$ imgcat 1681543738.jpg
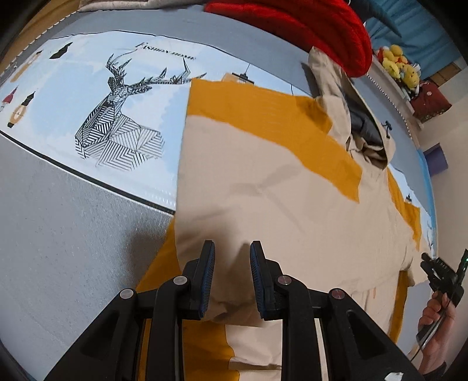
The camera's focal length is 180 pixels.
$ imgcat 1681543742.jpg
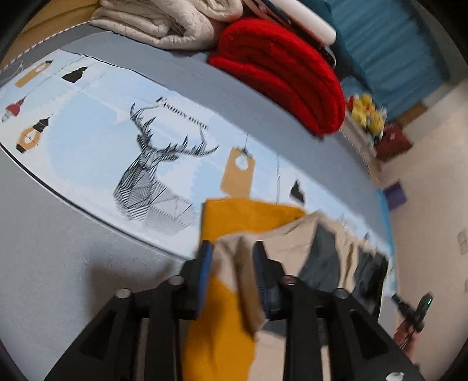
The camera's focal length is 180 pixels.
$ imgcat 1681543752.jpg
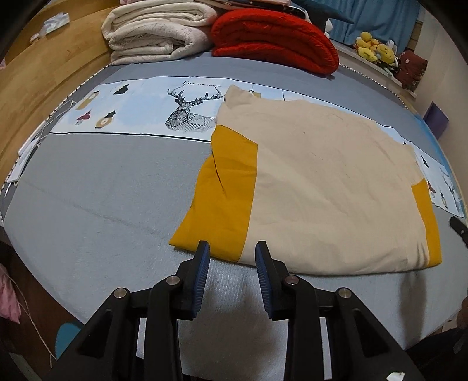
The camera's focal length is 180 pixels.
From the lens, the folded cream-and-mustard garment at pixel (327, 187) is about 25.7 centimetres away.
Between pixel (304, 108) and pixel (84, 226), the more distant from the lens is pixel (304, 108).
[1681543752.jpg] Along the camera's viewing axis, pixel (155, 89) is 44.0 centimetres out.
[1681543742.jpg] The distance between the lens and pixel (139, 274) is 18.0 centimetres.
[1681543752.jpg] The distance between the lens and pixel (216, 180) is 24.5 centimetres.
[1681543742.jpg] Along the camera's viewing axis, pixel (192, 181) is 27.4 centimetres out.
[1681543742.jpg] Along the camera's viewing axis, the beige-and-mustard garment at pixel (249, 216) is 27.4 centimetres out.
